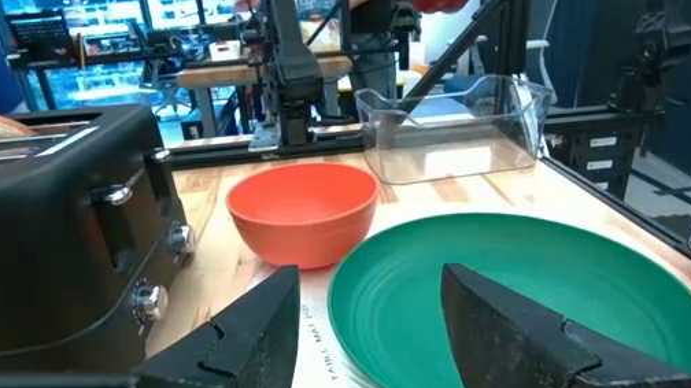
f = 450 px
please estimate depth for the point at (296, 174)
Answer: 51.1 cm
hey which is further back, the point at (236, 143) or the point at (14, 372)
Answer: the point at (236, 143)
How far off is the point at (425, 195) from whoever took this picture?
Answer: 60.1 cm
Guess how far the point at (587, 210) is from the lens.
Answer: 53.4 cm
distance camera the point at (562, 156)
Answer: 83.0 cm
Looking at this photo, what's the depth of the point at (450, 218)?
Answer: 44.3 cm
